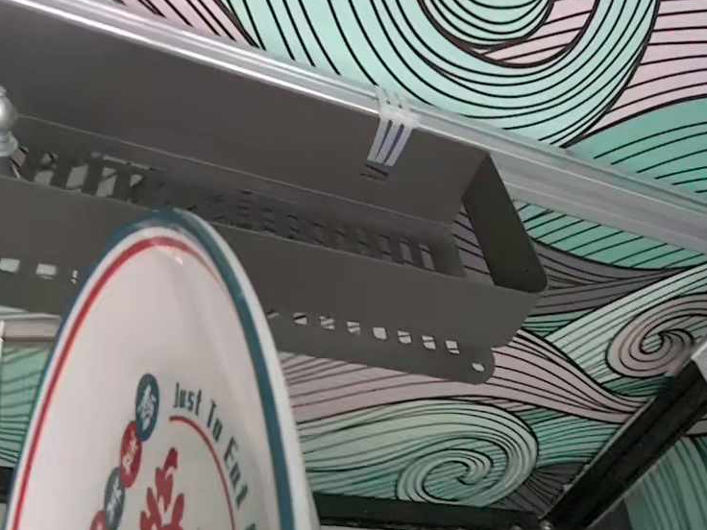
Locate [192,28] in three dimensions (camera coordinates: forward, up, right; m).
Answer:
(0.348, 0.121, -0.086)

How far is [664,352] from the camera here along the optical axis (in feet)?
1.960

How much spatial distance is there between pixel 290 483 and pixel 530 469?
642 millimetres

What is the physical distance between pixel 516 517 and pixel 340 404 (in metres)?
0.267

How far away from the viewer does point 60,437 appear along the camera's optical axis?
0.729ft

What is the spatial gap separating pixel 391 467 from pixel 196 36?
17.99 inches

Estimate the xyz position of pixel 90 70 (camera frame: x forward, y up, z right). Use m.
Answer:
(0.326, 0.093, -0.132)

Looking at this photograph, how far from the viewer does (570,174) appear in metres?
0.410

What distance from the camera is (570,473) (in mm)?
710

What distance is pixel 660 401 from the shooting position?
2.060ft

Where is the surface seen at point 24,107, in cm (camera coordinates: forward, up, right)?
(33.3, 7.7, -16.9)

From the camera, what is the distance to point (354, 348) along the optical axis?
301mm

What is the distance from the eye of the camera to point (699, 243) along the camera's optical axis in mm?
462

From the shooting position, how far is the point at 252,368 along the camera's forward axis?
0.409 ft

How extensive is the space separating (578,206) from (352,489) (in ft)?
1.263

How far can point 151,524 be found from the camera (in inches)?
6.91

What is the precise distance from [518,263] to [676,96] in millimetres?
187
